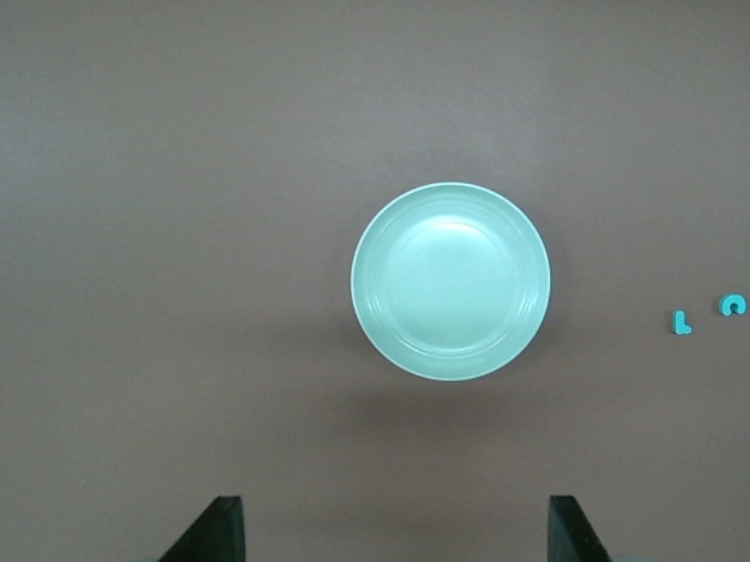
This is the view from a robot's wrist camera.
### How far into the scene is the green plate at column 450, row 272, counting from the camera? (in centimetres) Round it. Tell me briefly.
The depth is 53 centimetres.

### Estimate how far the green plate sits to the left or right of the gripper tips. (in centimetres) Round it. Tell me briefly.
It's 3 centimetres to the right.

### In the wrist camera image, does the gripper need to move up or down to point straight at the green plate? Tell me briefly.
It's up.

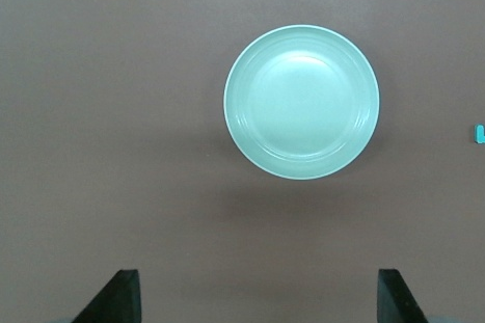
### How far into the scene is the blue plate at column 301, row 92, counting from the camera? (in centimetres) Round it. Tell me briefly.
The depth is 53 centimetres.

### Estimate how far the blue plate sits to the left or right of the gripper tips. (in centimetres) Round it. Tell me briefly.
It's 3 centimetres to the right.

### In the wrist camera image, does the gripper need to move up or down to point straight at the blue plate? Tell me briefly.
It's up.

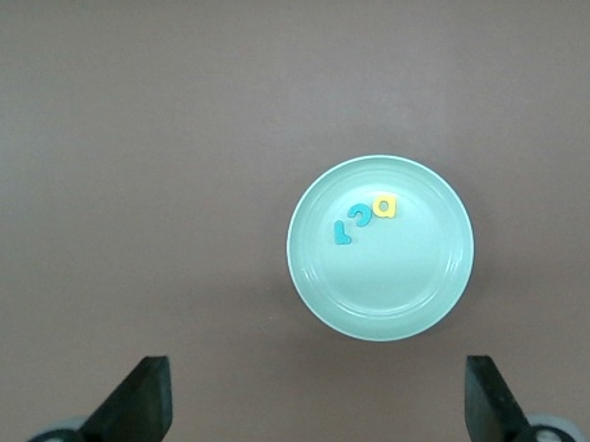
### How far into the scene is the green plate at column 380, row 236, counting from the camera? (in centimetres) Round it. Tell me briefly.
The depth is 55 centimetres.

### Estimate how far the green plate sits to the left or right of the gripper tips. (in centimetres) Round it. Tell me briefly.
It's 4 centimetres to the right.

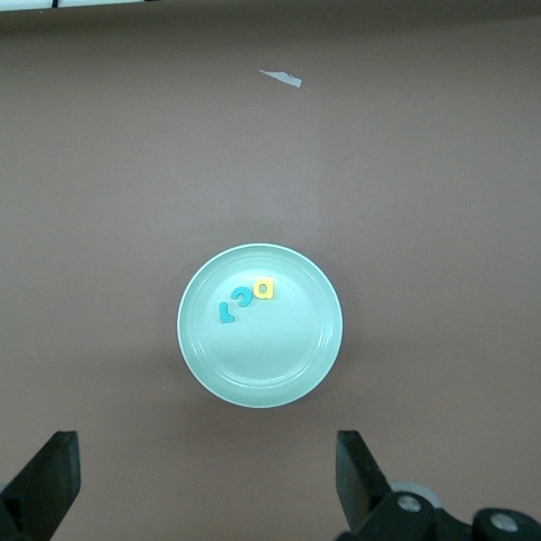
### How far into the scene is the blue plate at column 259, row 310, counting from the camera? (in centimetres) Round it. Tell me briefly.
The depth is 54 centimetres.

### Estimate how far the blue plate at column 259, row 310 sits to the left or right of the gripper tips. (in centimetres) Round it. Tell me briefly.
It's 4 centimetres to the right.

